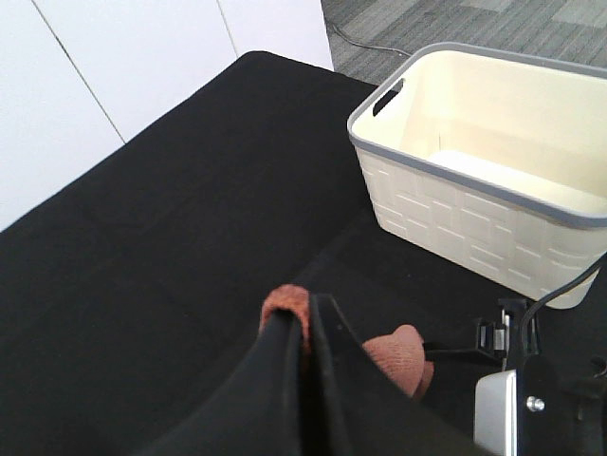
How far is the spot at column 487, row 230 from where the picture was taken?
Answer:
Approximately 59.4 centimetres.
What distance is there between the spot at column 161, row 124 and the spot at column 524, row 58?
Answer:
Approximately 82.8 centimetres.
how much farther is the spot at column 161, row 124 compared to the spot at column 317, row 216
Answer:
Approximately 33.0 centimetres.
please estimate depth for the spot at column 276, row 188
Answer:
Approximately 91.1 centimetres.
